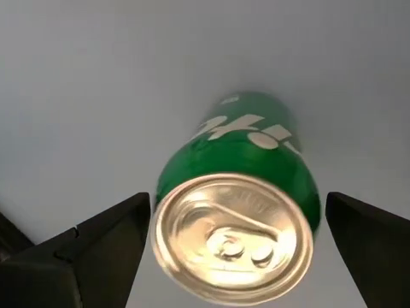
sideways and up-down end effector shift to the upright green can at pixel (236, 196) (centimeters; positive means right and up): (-0.2, 1.1)
